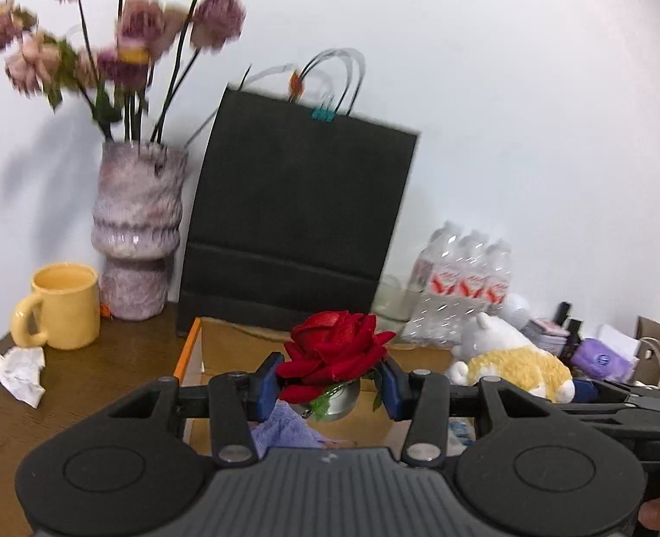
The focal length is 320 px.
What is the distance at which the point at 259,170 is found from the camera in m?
0.371

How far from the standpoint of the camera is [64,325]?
0.273 metres

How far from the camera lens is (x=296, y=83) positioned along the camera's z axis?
0.378 meters

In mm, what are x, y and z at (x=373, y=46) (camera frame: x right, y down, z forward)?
(70, -363, 434)

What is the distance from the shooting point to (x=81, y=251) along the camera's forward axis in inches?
17.55

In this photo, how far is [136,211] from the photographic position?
1.107 ft

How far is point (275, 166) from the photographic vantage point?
0.374m

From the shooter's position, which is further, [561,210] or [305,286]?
[561,210]

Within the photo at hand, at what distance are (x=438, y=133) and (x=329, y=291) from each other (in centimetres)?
33.1

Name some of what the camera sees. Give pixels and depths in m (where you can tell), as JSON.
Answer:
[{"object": "crumpled tissue", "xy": [20, 373]}, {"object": "cardboard box", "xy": [194, 349]}, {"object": "vase", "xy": [136, 232], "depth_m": 0.348}, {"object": "black paper bag", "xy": [298, 215], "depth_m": 0.392}, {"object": "wooden table", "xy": [95, 379], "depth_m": 0.261}, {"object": "lilac cloth", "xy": [285, 427], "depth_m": 0.255}]

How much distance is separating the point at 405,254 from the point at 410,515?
1.752 feet

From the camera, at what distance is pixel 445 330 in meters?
0.574

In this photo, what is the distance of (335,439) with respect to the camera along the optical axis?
0.284 m

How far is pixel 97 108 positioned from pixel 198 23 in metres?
0.161

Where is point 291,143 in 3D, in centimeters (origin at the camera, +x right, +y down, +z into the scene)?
(-4.7, -15.2, 37.1)

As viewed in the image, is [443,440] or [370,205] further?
[370,205]

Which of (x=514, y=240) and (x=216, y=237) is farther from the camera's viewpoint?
(x=514, y=240)

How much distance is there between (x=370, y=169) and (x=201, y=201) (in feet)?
0.692
